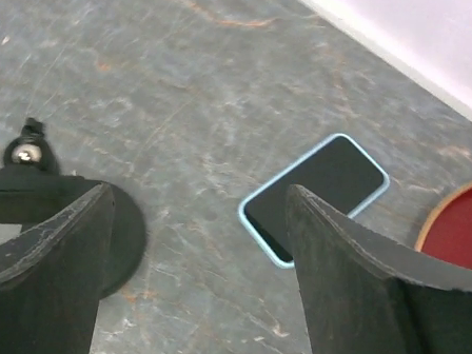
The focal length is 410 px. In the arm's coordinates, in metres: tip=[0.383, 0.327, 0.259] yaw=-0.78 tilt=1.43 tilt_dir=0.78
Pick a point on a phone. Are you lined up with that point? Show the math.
Phone: at (337, 170)
Spot straight below the gripper: (183, 314)
Gap right in the image: about 0.153 m
Gap up in the image: about 0.134 m
Image right, in the arm's axes = (cos(yaw), sin(yaw)) = (cos(-0.78), sin(-0.78)) = (0.711, -0.703)
Image up, in the arm's axes = (-sin(yaw), cos(yaw)) = (0.703, 0.711)
Move = gap right * image right + gap up * image up = 0.153 * (0.711, -0.703) + 0.134 * (0.703, 0.711) = (0.203, -0.012) m
New position = tip + move = (0.383, 0.327) + (0.203, -0.012) = (0.586, 0.315) m
Length of the move = sqrt(0.203^2 + (-0.012)^2) = 0.203 m
Lined up (within 0.02 m)? 0.203 >= 0.02, so no
